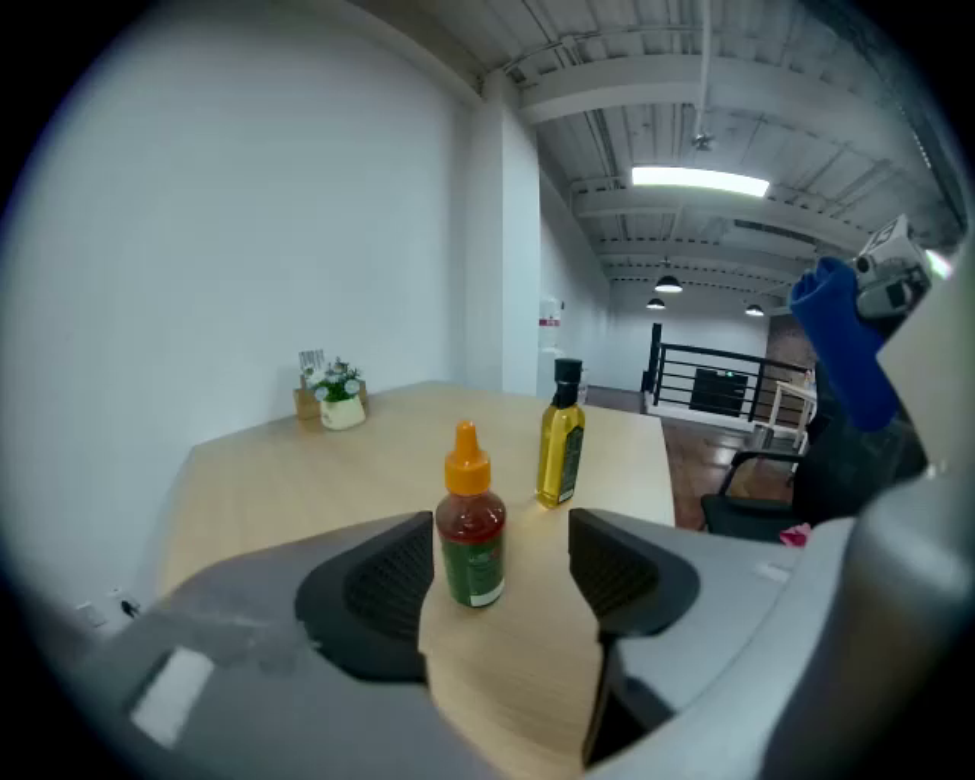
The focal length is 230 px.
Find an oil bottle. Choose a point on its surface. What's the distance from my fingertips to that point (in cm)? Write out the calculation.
Where the fingertips would meet: at (507, 499), depth ≈ 11.0 cm
Oil bottle: at (559, 436), depth ≈ 27.0 cm
Ahead = object depth - fingertip depth = 27.0 - 11.0 = 16.0 cm
Right of the fingertips ≈ 7.4 cm
Down from the fingertips ≈ -0.1 cm
Distance = sqrt(ahead^2 + right^2 + down^2) = sqrt(16.0^2 + 7.4^2 + (-0.1)^2) = 17.6 cm
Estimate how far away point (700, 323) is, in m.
3.710
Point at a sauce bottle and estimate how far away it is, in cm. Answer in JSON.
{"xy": [473, 521], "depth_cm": 14.4}
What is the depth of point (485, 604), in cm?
16.3
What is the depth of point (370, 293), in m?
0.795
